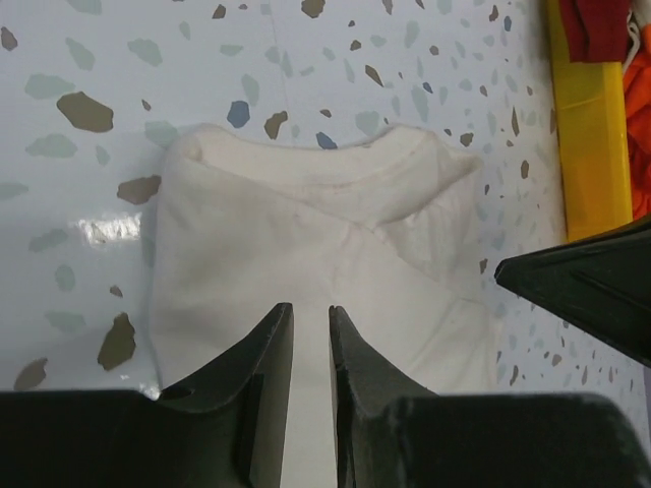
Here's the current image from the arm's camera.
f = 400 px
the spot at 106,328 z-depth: 0.17 m
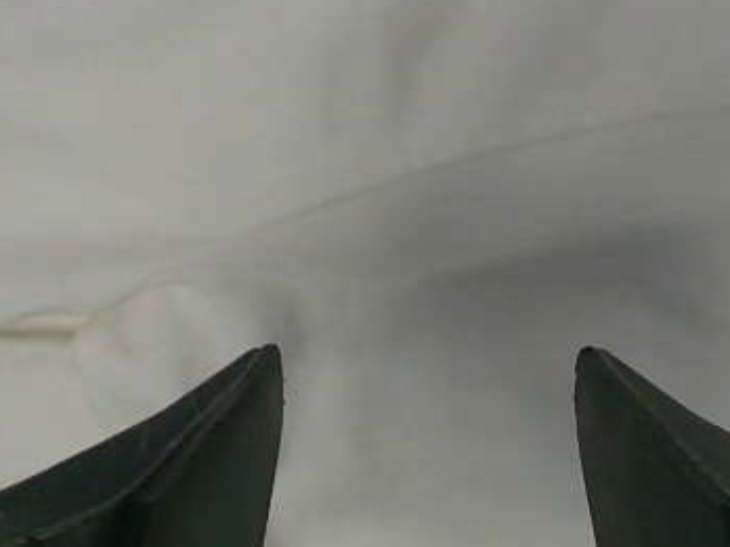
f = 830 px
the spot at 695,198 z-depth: 0.16 m
